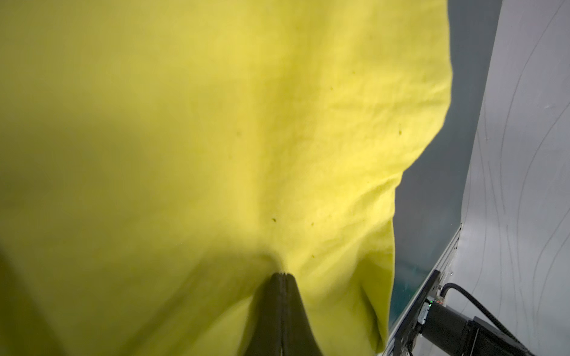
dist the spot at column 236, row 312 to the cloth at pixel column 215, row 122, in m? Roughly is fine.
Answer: About 0.08 m
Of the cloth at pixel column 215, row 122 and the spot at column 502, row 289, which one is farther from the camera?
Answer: The spot at column 502, row 289
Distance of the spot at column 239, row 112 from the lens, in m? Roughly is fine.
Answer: About 0.06 m
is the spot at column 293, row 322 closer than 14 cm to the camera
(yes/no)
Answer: Yes
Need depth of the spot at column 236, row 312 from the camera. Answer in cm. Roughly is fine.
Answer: About 9 cm
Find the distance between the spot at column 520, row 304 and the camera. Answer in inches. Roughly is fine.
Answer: About 21 in
